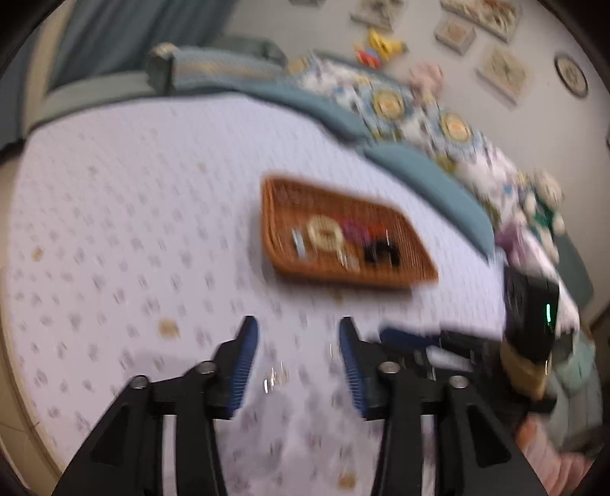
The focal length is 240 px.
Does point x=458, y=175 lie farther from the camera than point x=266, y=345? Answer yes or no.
yes
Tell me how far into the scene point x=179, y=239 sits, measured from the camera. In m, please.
0.275
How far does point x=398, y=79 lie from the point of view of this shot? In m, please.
0.962
